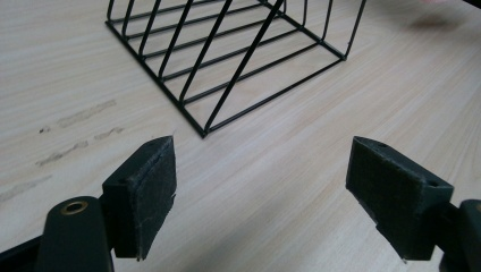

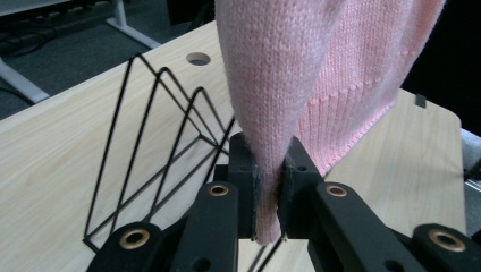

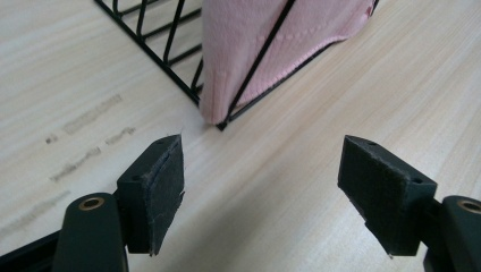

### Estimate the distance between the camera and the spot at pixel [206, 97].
Around 0.131 metres.

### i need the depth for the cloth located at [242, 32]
Around 0.100 metres.

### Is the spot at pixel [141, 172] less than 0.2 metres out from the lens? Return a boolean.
True

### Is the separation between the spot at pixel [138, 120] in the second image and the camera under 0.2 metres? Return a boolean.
False

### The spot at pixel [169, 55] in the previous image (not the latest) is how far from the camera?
Around 0.498 metres.

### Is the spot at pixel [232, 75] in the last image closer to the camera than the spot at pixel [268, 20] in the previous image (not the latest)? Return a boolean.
False

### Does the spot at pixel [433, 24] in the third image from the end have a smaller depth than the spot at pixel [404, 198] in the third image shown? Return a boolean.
False

